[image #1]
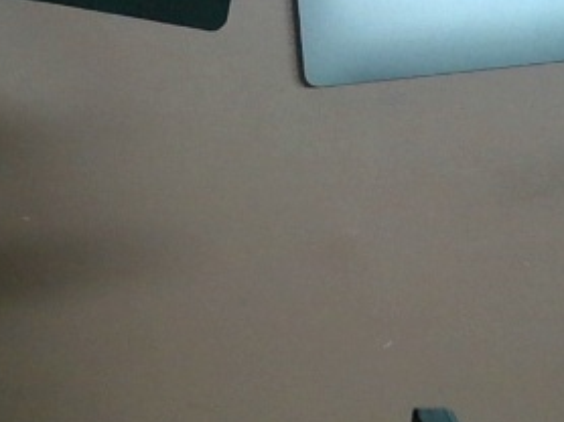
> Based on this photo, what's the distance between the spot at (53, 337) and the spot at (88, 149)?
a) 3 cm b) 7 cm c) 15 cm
c) 15 cm
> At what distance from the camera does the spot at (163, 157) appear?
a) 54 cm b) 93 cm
a) 54 cm
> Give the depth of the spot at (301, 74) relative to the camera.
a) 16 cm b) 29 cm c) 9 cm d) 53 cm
d) 53 cm
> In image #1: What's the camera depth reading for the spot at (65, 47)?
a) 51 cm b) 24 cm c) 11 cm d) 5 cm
a) 51 cm
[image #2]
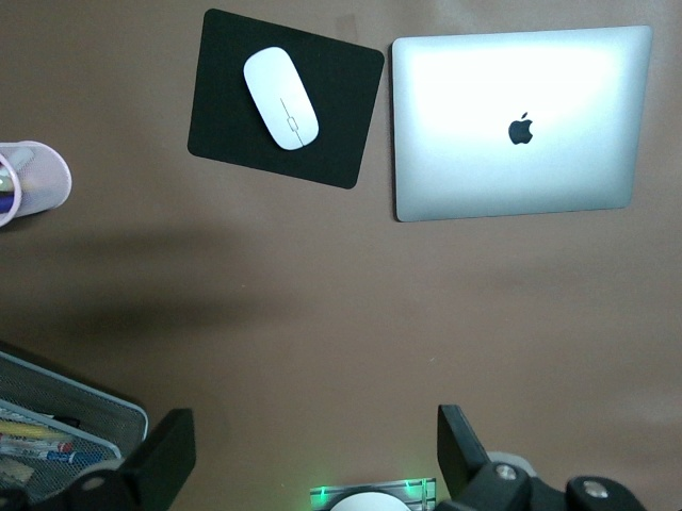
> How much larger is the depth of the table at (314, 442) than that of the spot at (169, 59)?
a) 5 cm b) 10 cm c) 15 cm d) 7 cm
c) 15 cm
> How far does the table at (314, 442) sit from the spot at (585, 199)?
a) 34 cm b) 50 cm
b) 50 cm
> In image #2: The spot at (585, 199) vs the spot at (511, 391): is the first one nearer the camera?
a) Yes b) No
a) Yes
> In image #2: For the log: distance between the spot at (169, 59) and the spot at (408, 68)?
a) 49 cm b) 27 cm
b) 27 cm
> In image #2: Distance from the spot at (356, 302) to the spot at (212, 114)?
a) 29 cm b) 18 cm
a) 29 cm
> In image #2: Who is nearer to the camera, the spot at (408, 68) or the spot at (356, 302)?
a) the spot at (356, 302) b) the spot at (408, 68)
b) the spot at (408, 68)
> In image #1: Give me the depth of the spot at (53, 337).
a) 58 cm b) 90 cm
a) 58 cm
